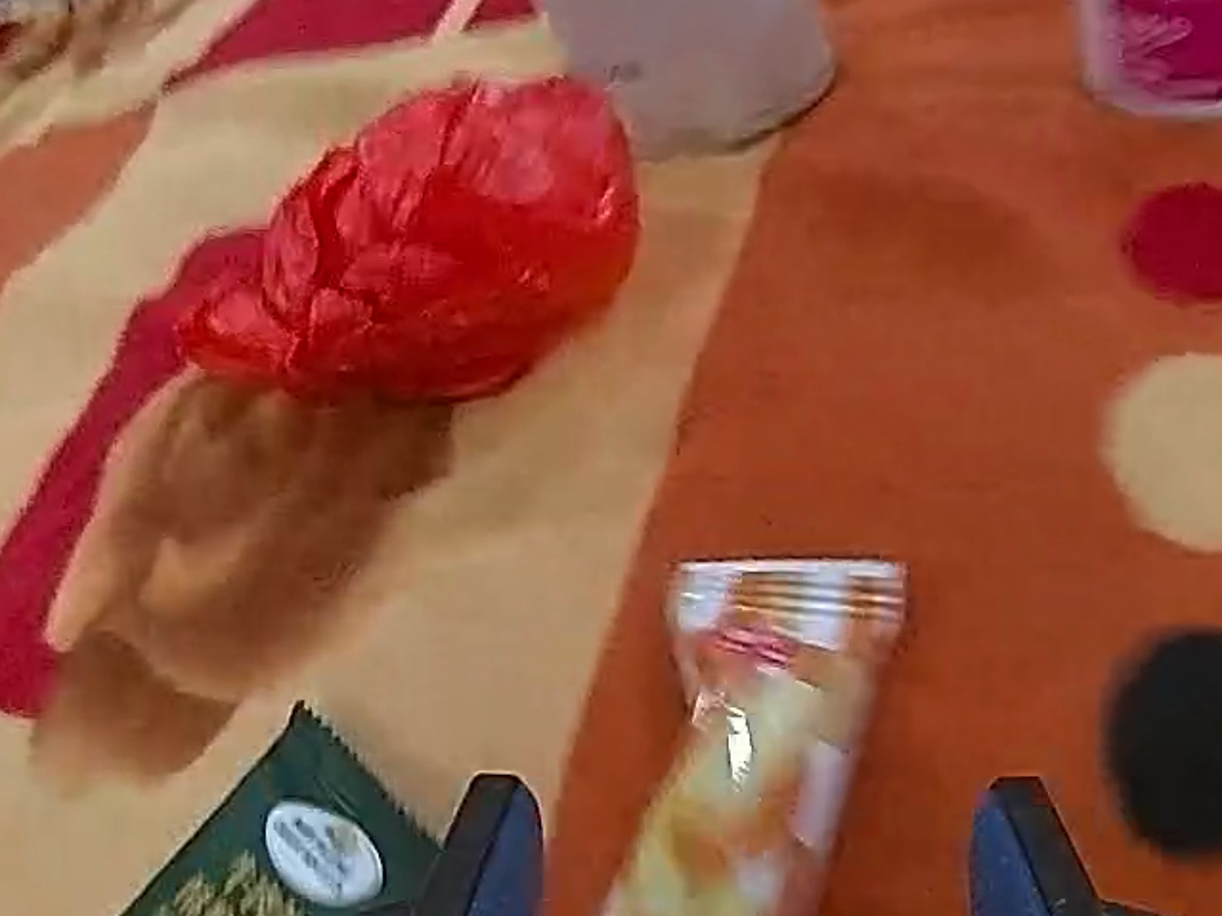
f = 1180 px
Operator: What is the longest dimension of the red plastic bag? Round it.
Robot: About 8 centimeters.
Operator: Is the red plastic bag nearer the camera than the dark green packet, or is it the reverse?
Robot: The dark green packet.
